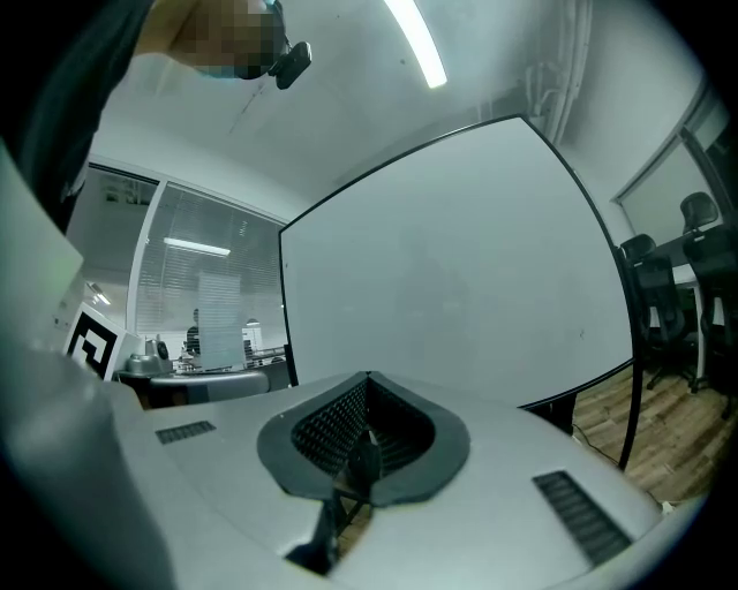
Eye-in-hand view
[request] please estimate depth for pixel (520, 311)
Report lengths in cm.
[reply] 32.0 cm
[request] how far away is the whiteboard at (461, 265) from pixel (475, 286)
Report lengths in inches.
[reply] 2.4 in
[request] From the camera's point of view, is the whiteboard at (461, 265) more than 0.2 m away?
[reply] yes
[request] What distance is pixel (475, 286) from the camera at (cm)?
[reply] 37.3 cm
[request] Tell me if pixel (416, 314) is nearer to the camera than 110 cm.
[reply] yes
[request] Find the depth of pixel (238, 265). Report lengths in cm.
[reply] 120.1 cm
